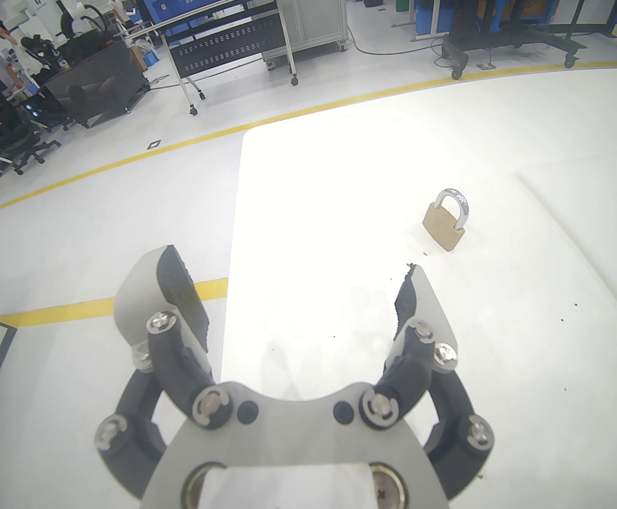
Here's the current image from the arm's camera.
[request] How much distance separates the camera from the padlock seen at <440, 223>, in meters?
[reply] I'd estimate 0.236m.
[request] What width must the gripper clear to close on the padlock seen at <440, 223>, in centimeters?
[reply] 4.3cm
